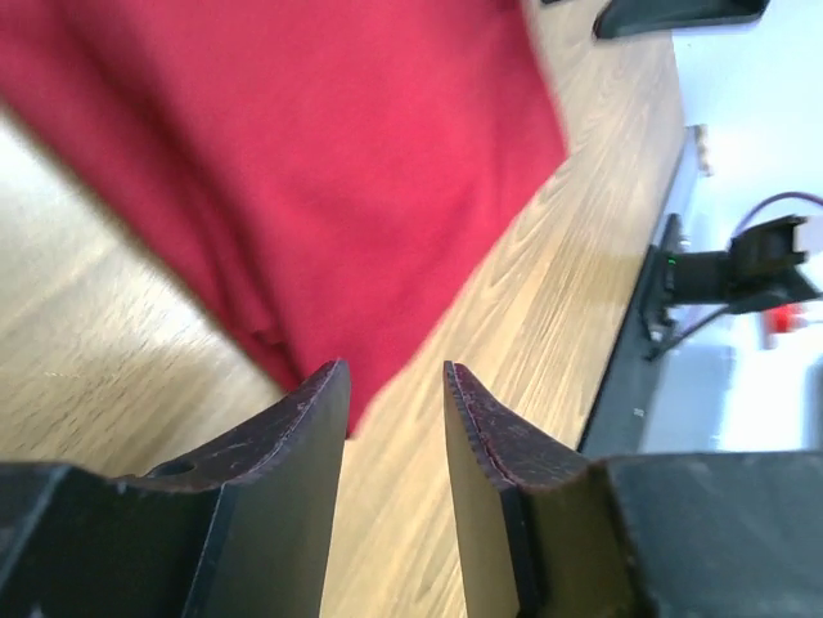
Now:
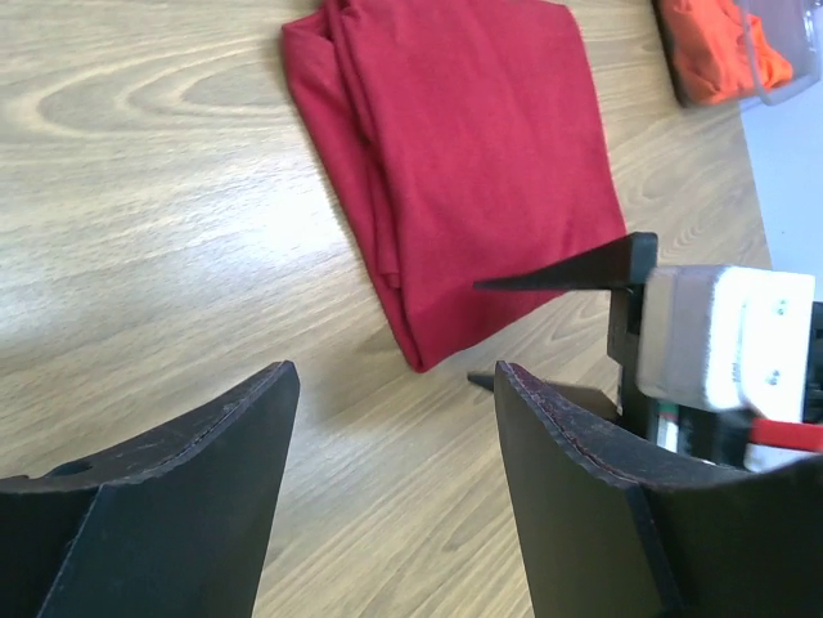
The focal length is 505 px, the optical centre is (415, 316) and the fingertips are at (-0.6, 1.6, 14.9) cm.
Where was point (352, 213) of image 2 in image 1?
[166, 253]
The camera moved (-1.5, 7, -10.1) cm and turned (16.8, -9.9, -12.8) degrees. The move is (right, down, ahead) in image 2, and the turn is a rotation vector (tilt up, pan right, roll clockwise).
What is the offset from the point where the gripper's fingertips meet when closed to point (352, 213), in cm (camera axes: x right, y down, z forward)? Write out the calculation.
Match in image 1: (166, 253)
Lens distortion: small
Without the rotation = (166, 253) rotated by (-16.8, 9.9, 12.8) degrees = (270, 360)
Parallax in y = 360 - 213 = 147 px
Pixels from centre = 360 - 316 = 44 px
Depth = (focal length * move down - pixels from centre * move ahead) / parallax = (505 * 7 - 44 * (-10.1)) / 147 = (3535 - (-444.4)) / 147 = 3979.4 / 147 = 27.1 cm
Right of the camera = (x - centre x) * depth / focal length = (352 - 415) * 27.1 / 505 = -3.4 cm
Down from the camera = (y - centre y) * depth / focal length = (213 - 316) * 27.1 / 505 = -5.5 cm
Offset = (right, down, depth) - fingertips = (-3.4, -5.5, 27.1) - (-0.6, 1.6, 14.9) = (-2.8, -7.1, 12.2) cm
Would closing now pinch that exact spot? no
